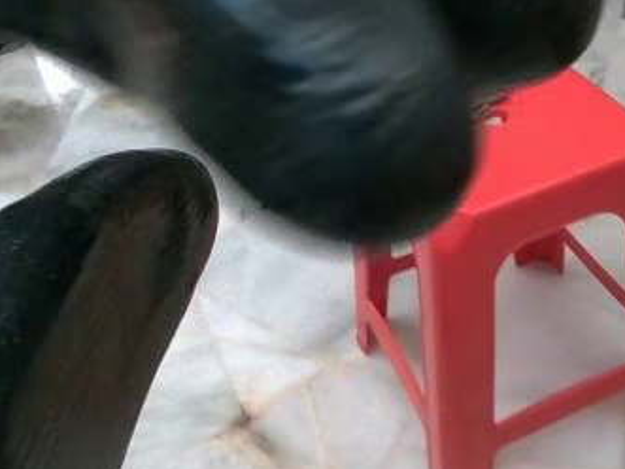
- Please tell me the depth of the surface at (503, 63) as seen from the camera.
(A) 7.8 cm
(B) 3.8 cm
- (A) 7.8 cm
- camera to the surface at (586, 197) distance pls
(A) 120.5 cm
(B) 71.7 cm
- (B) 71.7 cm
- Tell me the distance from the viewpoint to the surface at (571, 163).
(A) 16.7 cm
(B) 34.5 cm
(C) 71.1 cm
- (C) 71.1 cm
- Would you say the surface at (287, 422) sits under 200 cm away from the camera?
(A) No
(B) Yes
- (B) Yes
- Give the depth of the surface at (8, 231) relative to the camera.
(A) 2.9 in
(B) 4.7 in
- (A) 2.9 in
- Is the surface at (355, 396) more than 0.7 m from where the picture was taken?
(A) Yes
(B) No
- (A) Yes
